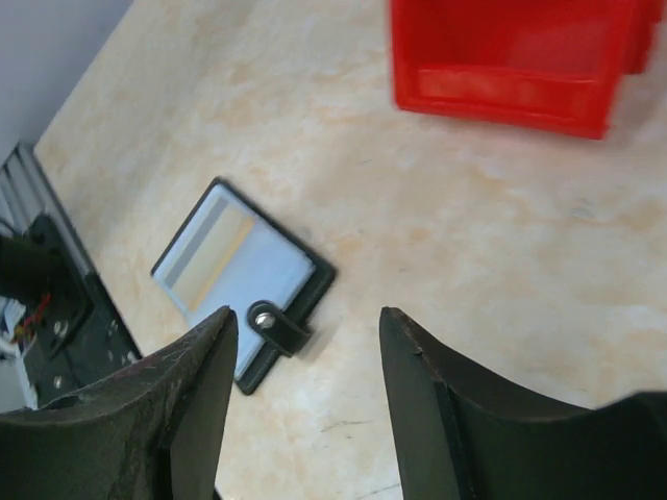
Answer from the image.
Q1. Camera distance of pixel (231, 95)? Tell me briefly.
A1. Roughly 42.2 centimetres from the viewpoint.

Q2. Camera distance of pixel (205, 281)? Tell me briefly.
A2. Roughly 34.6 centimetres from the viewpoint.

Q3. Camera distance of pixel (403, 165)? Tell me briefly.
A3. Roughly 29.6 centimetres from the viewpoint.

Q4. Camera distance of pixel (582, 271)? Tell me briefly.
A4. Roughly 22.2 centimetres from the viewpoint.

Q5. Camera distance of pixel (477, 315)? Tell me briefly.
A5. Roughly 24.1 centimetres from the viewpoint.

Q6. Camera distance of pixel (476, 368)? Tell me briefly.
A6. Roughly 9.4 centimetres from the viewpoint.

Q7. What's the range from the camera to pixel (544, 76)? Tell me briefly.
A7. About 21.4 centimetres from the camera.

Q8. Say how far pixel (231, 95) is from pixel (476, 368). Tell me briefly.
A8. It's about 39.0 centimetres.

